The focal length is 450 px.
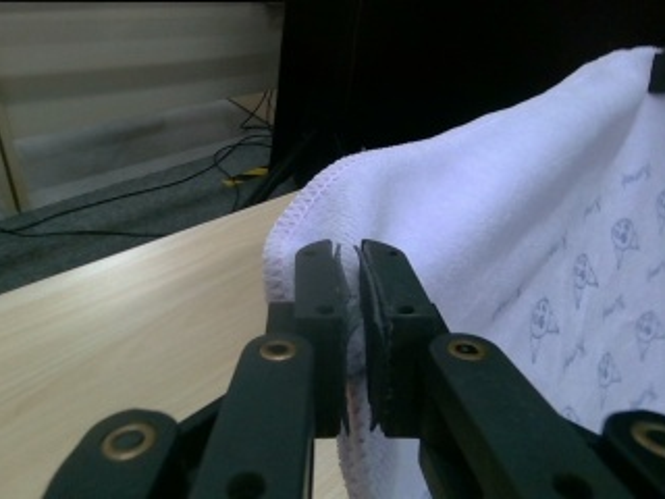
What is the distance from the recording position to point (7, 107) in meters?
1.141

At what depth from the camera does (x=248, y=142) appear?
1989 millimetres

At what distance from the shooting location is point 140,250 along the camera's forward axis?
0.427 metres

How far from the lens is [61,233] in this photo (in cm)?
128.9

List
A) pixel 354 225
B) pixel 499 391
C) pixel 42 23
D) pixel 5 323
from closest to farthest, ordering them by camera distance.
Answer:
1. pixel 499 391
2. pixel 354 225
3. pixel 5 323
4. pixel 42 23

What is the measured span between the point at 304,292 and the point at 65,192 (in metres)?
1.621

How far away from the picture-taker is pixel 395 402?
0.080 metres

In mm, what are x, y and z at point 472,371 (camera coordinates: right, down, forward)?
(20, 18, 66)

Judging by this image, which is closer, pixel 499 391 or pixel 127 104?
pixel 499 391

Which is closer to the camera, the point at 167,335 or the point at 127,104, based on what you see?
the point at 167,335

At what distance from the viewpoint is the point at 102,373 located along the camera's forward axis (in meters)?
0.323

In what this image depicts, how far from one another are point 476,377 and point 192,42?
1.683 meters

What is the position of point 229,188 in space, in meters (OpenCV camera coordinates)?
(-0.389, -0.230, 1.676)

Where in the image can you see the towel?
(528, 208)

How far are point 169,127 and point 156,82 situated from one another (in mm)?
454

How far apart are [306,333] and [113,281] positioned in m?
0.366

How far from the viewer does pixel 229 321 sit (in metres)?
0.386

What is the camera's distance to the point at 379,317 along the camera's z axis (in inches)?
3.31
